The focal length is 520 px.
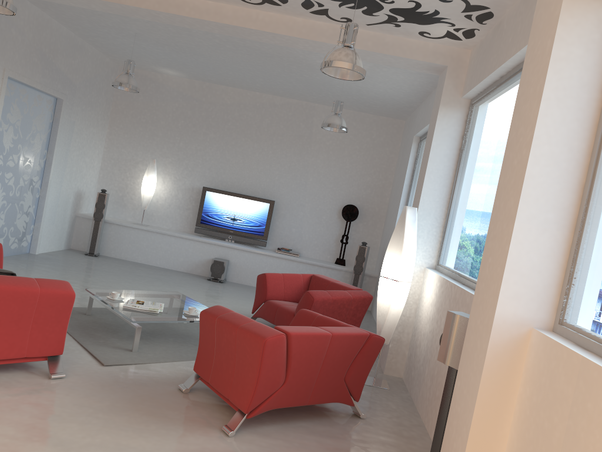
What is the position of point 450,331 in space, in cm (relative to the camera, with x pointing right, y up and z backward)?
(93, -66, -325)

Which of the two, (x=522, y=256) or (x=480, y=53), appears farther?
(x=480, y=53)

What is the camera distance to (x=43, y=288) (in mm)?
3684

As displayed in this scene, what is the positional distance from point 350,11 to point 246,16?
1160 millimetres

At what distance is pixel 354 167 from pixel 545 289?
23.7ft

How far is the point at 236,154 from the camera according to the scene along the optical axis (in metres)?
9.84

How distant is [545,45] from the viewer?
2.76 metres

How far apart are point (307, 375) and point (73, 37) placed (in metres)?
6.92

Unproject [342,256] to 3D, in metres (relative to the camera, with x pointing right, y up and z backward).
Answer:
(0.76, -0.56, -9.59)

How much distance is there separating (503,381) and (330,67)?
9.29 ft

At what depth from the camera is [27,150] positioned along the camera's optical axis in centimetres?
765

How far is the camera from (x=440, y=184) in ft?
17.9

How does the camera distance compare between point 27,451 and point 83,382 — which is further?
point 83,382

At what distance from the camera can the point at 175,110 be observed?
32.4 feet

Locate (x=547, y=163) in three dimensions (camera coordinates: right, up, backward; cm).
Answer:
(126, 32, -266)

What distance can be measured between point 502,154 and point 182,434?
312 centimetres

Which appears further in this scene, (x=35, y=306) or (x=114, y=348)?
(x=114, y=348)

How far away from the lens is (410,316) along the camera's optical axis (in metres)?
5.51

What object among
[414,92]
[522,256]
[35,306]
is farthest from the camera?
[414,92]

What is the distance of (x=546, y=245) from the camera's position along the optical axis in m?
2.68

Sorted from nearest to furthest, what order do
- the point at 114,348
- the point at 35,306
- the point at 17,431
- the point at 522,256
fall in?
1. the point at 522,256
2. the point at 17,431
3. the point at 35,306
4. the point at 114,348

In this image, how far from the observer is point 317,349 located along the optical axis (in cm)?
366

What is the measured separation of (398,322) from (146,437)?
3061 millimetres
